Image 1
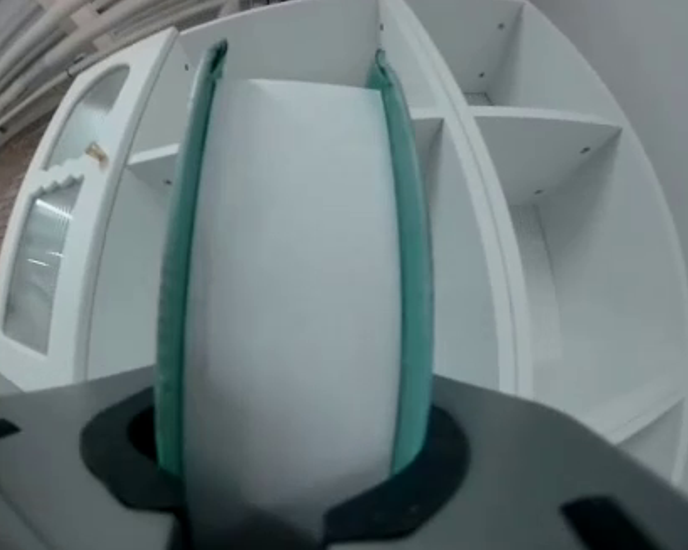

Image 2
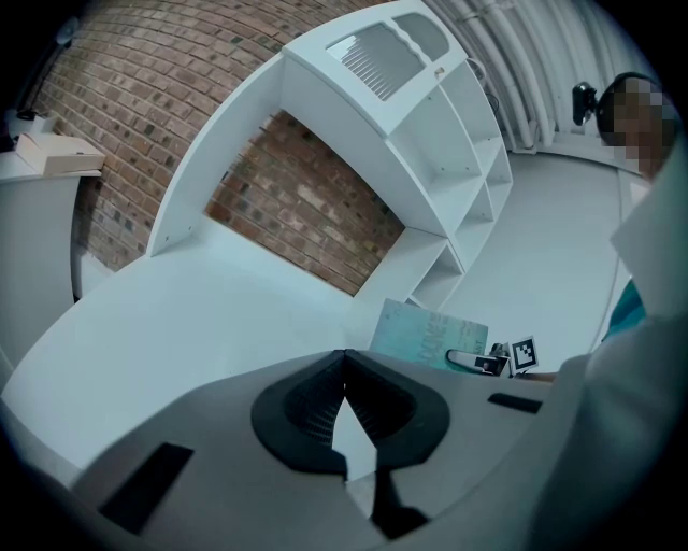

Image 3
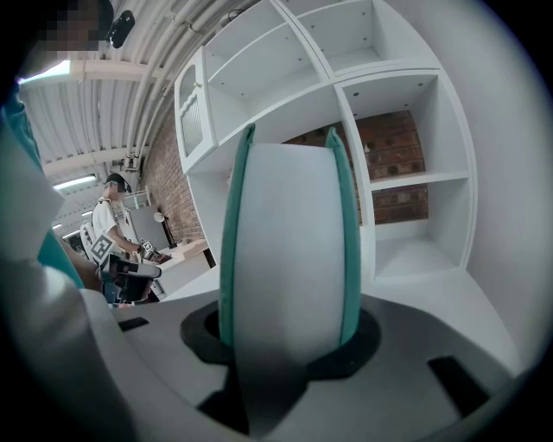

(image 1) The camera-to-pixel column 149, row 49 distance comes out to 24.6 centimeters.
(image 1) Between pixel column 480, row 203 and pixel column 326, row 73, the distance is 43.4 centimeters.
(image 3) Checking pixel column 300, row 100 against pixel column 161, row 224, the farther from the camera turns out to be pixel column 161, row 224.
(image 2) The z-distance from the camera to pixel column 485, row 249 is 87.2 centimeters.
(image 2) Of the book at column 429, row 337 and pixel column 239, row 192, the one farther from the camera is pixel column 239, row 192.
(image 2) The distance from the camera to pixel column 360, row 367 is 8.8 centimeters.
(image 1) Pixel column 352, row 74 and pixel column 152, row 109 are 40.2 centimeters apart.
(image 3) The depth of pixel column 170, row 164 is 124.7 centimeters.
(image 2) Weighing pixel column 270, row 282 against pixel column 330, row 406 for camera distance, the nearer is pixel column 330, row 406.
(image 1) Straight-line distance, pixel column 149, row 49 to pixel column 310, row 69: 32.0 centimeters.
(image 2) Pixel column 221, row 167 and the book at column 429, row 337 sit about 67.3 centimeters from each other.
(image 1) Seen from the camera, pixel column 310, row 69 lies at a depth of 41.4 centimeters.
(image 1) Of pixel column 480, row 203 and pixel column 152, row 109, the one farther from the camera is pixel column 152, row 109.
